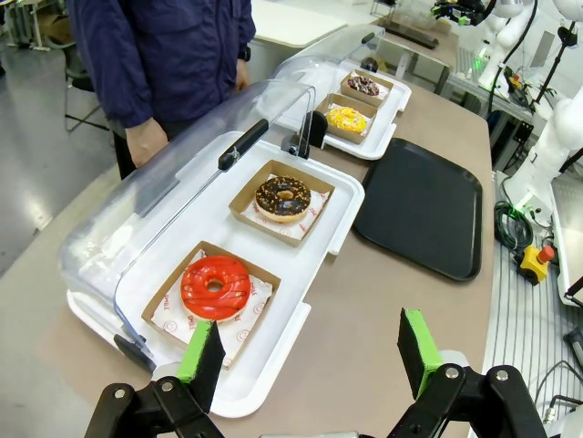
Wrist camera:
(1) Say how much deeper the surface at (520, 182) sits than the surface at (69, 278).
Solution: 0.576 metres.
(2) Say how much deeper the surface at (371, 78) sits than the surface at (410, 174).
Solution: 0.231 metres.
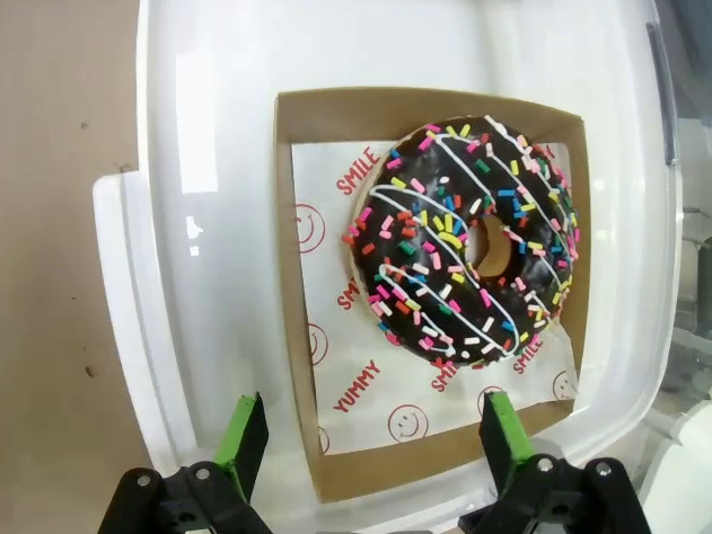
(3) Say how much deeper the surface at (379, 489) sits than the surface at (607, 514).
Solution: 0.078 metres.
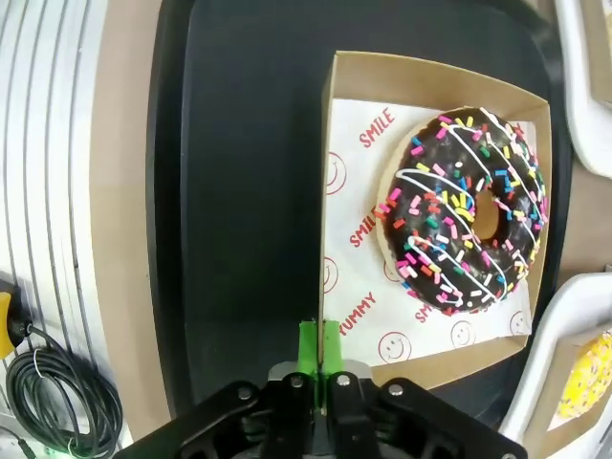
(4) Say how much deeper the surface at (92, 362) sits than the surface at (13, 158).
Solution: 0.064 metres.
